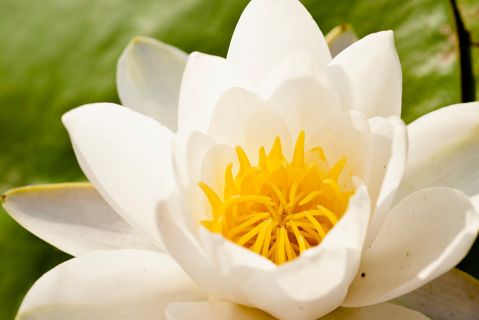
what depth is the outer white petal near (109, 305) at
(in inches) Format: JSON
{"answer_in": 5.1}
Based on this photo, what's the distance between the outer white petal near (109, 305) and the yellow pistil disc near (277, 203) (inches)? Format: JSON
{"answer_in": 1.7}
For pixel (464, 292) and pixel (428, 18), which is farther from the camera? Format: JSON
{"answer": "pixel (428, 18)"}
the depth at the yellow pistil disc (inches)? Format: JSON
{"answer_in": 5.9}
Which is nearer to the camera, would you say: pixel (437, 20) or pixel (149, 187)? Format: JSON
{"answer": "pixel (149, 187)"}
